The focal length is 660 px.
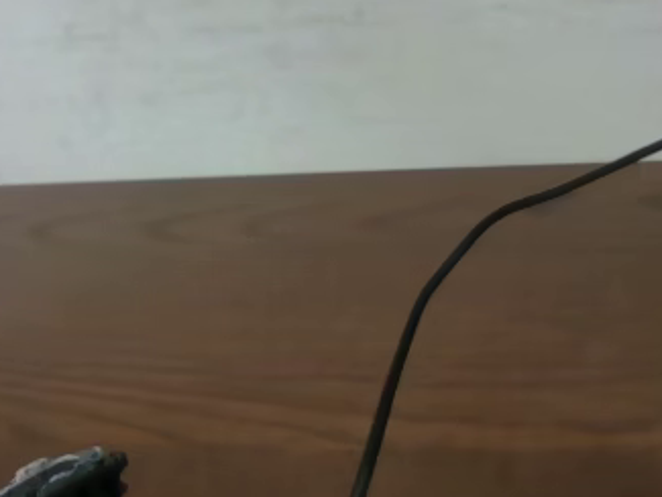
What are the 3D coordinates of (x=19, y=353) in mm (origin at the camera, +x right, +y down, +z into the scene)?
(-201, 70, 468)

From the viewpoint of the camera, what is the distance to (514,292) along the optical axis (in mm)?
425

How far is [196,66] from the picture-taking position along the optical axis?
0.636m

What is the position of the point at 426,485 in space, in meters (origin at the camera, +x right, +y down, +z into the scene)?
(0.045, 0.111, 0.303)

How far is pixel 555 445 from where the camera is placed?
30.9 centimetres

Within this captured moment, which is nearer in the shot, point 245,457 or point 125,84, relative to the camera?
point 245,457

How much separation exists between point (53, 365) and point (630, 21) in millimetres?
501

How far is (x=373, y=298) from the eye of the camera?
17.73 inches

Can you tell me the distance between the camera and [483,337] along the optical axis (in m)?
0.391

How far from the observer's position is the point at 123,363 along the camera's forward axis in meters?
0.437

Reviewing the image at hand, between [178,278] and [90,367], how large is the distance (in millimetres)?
103

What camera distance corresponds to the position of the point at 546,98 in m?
0.567

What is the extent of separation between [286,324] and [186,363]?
0.065m

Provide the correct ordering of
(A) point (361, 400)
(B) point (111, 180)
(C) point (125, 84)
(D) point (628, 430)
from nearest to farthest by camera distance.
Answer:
(D) point (628, 430) → (A) point (361, 400) → (C) point (125, 84) → (B) point (111, 180)

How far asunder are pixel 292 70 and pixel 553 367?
0.378 m

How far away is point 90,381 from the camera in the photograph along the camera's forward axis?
42.6 cm

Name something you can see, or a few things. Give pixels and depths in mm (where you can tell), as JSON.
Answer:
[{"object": "cable", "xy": [396, 371]}, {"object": "pale wall", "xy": [404, 25], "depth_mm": 570}]

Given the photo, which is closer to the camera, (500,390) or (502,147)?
(500,390)
